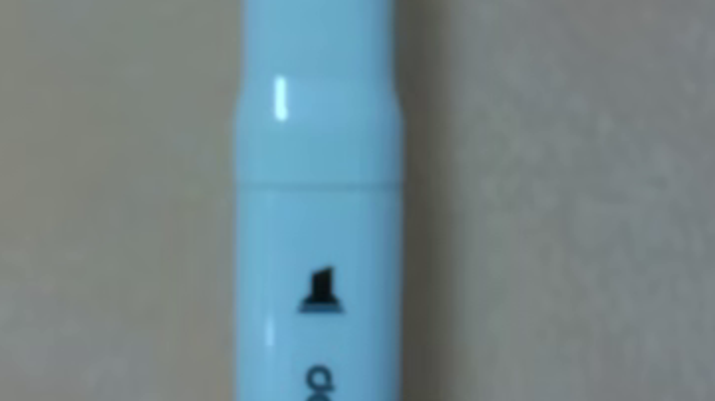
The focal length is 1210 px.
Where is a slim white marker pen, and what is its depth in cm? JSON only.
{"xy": [316, 112], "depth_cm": 10.5}
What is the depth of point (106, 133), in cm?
13.5
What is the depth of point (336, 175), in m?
0.10
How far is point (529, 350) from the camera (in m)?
0.14
